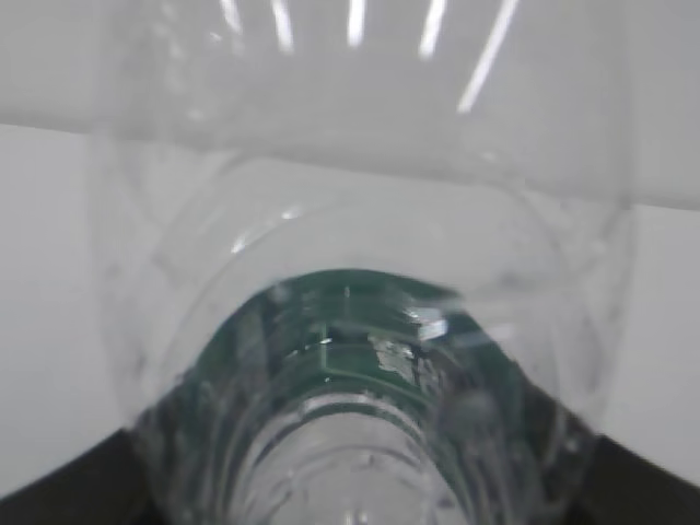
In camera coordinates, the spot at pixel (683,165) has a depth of 42 cm.
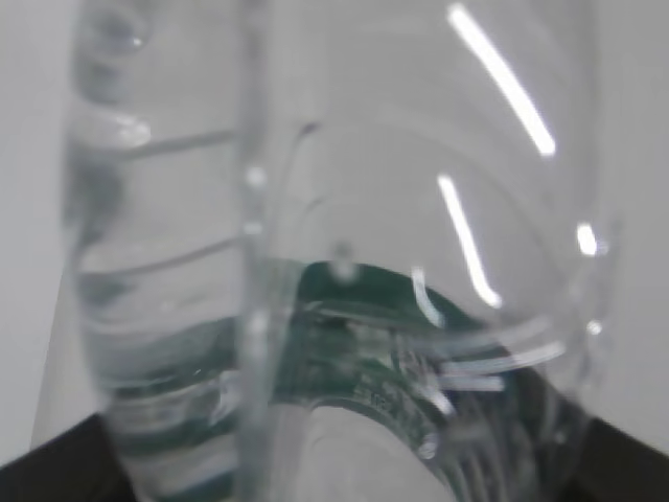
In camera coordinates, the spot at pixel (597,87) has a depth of 36 cm.
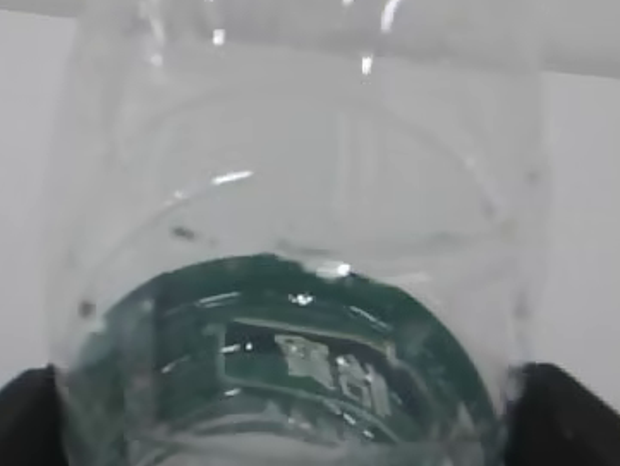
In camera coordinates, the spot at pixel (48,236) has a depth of 27 cm.
